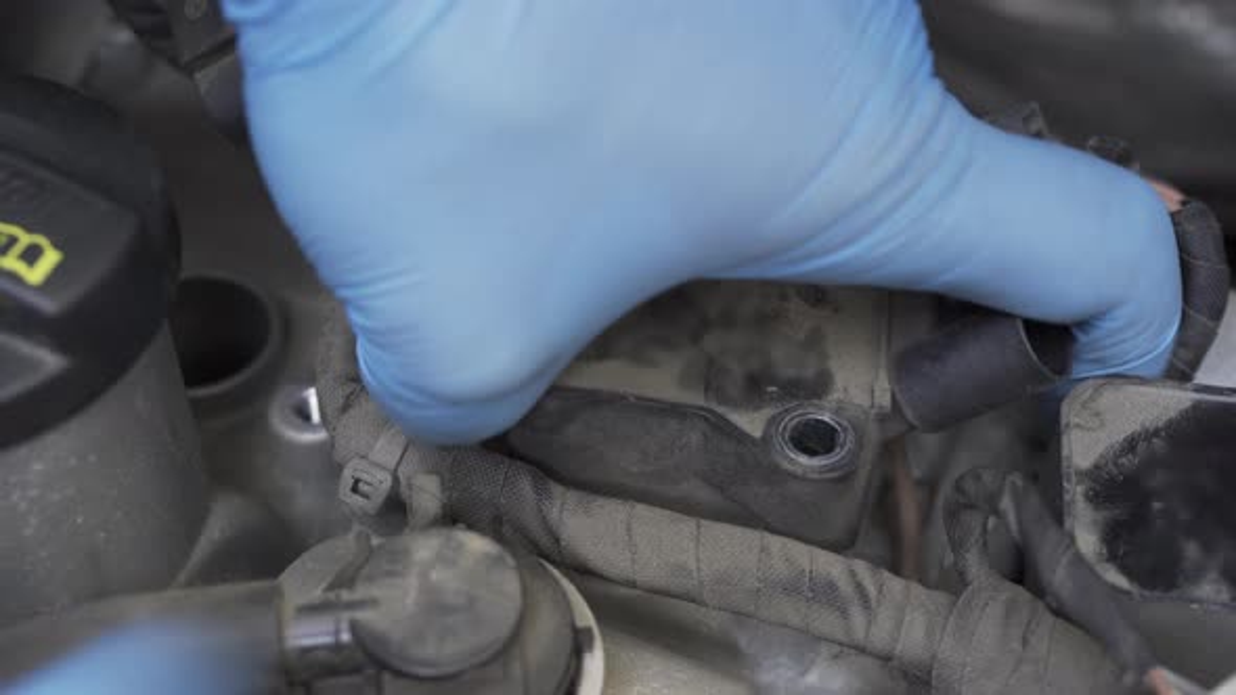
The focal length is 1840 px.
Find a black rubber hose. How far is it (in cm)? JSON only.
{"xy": [979, 369], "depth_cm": 28.5}
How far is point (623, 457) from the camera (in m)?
0.286
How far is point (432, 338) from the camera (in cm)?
25.6
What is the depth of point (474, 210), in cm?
25.1
